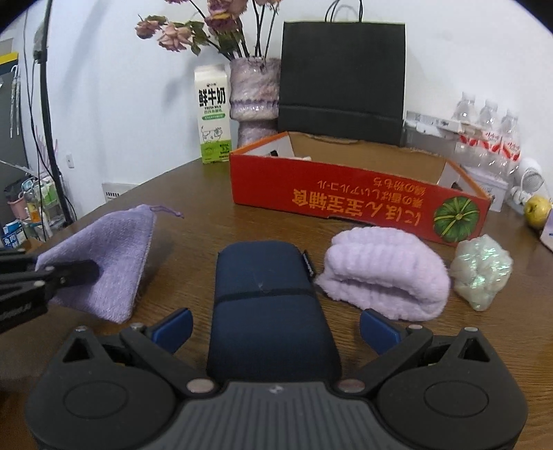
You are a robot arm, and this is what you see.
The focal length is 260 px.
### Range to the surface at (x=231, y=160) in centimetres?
31.2

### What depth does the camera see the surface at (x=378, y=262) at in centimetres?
16.2

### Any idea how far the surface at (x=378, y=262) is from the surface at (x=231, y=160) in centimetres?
23.1

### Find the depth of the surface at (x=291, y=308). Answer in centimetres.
13.2

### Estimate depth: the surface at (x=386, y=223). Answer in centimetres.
28.2

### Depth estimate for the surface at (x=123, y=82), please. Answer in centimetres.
70.0

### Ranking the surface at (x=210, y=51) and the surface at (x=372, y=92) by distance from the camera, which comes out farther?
surface at (x=210, y=51)

